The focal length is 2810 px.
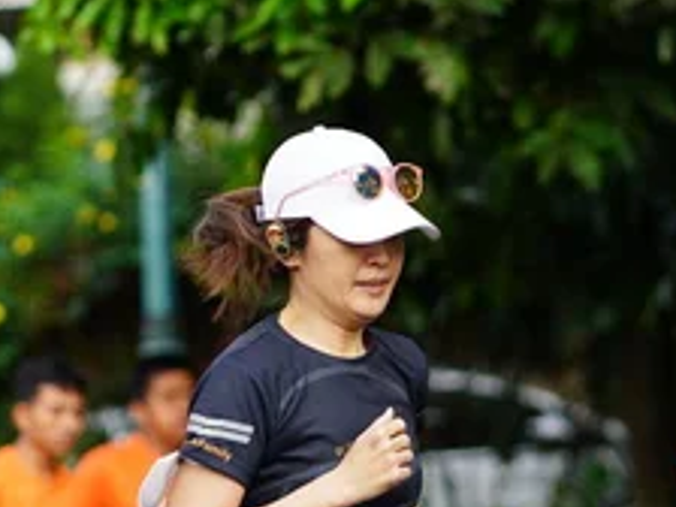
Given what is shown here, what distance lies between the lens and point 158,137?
417 inches

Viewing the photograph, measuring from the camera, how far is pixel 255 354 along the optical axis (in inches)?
174

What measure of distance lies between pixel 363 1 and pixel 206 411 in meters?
4.00

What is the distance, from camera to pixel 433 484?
16226 millimetres

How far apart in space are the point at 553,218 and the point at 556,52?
12.7 ft

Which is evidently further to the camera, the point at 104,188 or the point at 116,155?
the point at 104,188

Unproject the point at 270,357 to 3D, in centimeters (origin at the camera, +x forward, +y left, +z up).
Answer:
(442, 11, -16)

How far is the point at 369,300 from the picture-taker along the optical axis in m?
4.42

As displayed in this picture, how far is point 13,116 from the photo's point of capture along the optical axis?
3637 cm

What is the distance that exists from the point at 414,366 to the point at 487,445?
37.8 feet

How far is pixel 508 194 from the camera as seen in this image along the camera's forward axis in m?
11.6

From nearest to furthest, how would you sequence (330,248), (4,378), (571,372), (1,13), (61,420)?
(330,248)
(61,420)
(1,13)
(571,372)
(4,378)

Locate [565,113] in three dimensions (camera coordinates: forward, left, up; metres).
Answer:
(8.97, -0.72, 0.45)

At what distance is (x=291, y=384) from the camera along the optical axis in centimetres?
441

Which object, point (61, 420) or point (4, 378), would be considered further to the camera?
point (4, 378)

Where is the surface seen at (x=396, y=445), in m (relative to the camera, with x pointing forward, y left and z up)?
(4.22, -0.09, -0.29)

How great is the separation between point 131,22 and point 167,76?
1.44 m

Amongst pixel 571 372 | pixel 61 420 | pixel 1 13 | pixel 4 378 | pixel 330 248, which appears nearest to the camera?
pixel 330 248

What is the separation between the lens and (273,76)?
9.72 meters

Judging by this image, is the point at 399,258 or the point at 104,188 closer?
the point at 399,258

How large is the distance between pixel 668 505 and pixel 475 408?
104 inches

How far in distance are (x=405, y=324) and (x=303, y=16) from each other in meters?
5.19

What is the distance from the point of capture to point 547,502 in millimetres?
15540
